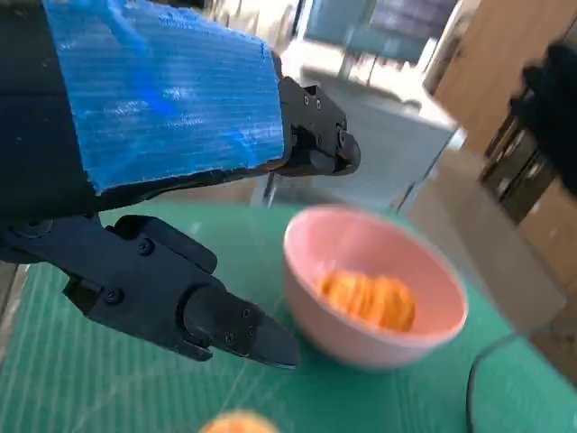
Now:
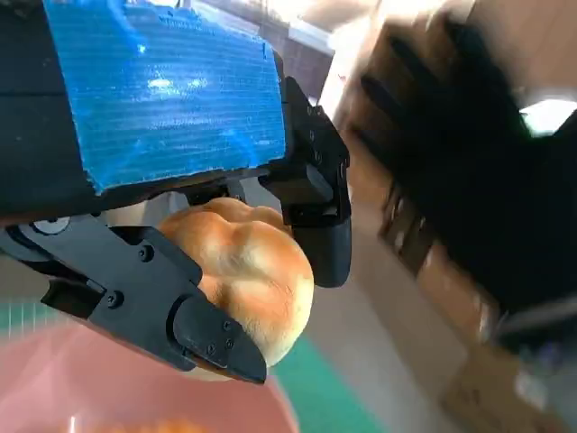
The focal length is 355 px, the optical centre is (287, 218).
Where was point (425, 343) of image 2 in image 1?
[520, 288]
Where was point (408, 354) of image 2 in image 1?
[500, 296]
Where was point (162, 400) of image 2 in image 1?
[364, 267]
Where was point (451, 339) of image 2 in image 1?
[548, 288]
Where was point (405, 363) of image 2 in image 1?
[495, 303]
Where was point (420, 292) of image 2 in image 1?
[520, 240]
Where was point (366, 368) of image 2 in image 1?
hidden
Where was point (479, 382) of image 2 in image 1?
[575, 328]
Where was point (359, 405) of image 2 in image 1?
[479, 298]
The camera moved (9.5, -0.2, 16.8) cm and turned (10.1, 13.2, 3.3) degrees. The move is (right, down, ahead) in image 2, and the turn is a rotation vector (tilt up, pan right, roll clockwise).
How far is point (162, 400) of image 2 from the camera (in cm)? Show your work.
In image 1: (364, 267)
Lens distortion: small
Without the rotation = (364, 267) rotated by (-10.1, -13.2, -3.3) degrees = (287, 329)
Shift in x = 287 − 162 = 125 px
Pixels from centre = 287 − 287 = 0 px
Depth = (focal length × move right − pixels from centre × move ahead) ÷ shift = (355 × 9.5 − 0 × 16.8) ÷ 125 = (3372.5 − 0) ÷ 125 = 3372.5 ÷ 125 = 27.0 cm
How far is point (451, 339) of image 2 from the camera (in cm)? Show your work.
In image 1: (548, 288)
Lens distortion: small
Without the rotation = (548, 288) rotated by (-10.1, -13.2, -3.3) degrees = (451, 330)
Shift in y = 330 − 339 = -9 px, too small to triangulate
Estimated depth ≈ 219.7 cm
